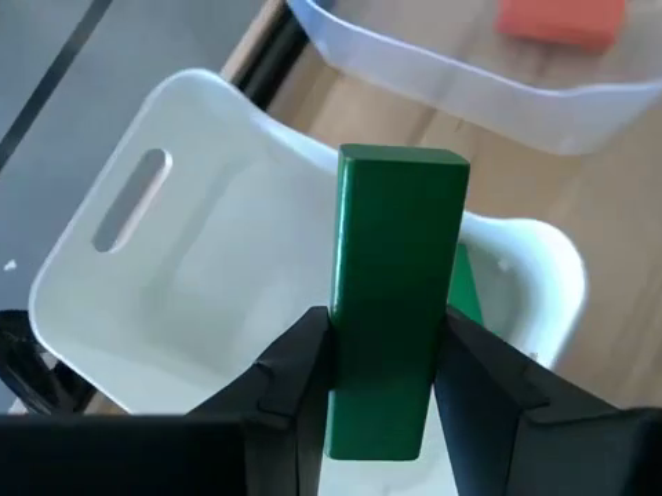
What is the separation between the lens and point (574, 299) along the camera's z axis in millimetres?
144

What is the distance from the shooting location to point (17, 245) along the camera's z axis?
1.371 meters

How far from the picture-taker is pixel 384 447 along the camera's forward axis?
4.01 inches

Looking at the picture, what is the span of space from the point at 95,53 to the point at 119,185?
1.527 metres

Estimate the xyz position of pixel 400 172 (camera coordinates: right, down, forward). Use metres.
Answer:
(0.013, -0.014, 0.083)

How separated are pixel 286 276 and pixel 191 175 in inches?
2.90

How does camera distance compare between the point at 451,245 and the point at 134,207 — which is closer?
the point at 451,245

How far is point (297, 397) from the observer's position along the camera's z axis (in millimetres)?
64

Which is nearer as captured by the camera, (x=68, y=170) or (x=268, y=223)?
(x=268, y=223)

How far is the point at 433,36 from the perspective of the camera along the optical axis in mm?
262

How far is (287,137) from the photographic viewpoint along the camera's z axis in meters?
0.213

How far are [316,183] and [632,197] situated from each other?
16.3 cm

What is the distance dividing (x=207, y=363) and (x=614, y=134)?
0.243 meters

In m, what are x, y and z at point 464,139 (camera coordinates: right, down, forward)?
(0.073, -0.060, 0.245)

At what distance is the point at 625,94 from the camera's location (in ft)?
0.522

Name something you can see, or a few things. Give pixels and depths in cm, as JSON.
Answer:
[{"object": "green bar", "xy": [396, 298], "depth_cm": 9.1}]

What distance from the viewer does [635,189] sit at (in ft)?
0.720
